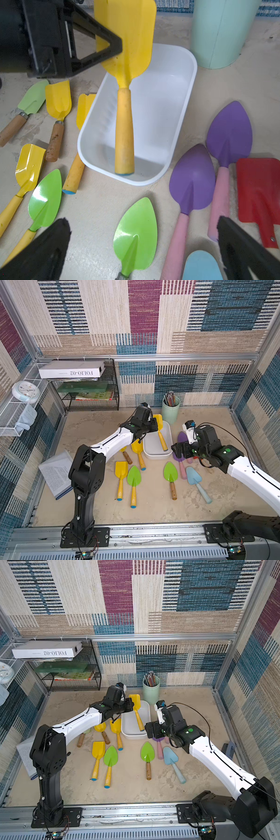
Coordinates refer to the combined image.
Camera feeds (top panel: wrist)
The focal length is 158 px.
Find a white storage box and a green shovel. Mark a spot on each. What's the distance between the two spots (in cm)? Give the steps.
White storage box: pixel (160, 109), depth ≈ 34.0 cm
Green shovel: pixel (135, 235), depth ≈ 26.6 cm
Gap in the image plane ≈ 21.7 cm
Depth gap = 34.0 - 26.6 = 7.4 cm
Total distance = √(gap in the image plane² + depth gap²) = √(21.7² + 7.4²) = 22.9 cm
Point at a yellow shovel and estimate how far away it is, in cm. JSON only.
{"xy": [125, 131], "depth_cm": 19.6}
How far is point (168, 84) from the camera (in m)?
0.36
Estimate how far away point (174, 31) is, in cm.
41.4
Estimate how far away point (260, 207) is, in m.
0.24
